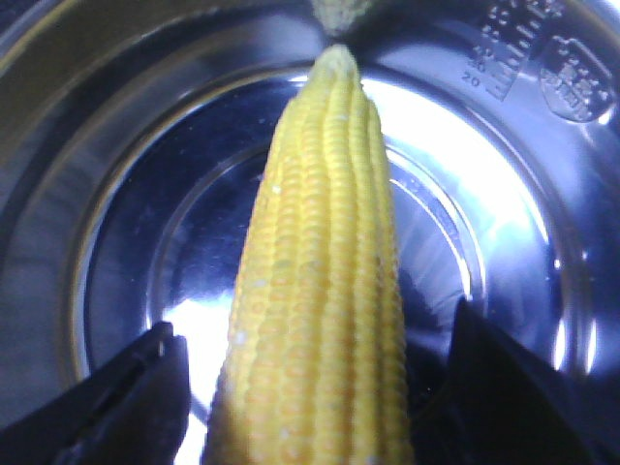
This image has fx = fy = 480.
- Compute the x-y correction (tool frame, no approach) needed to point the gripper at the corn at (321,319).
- right by 0.0 inches; up by 0.6 inches
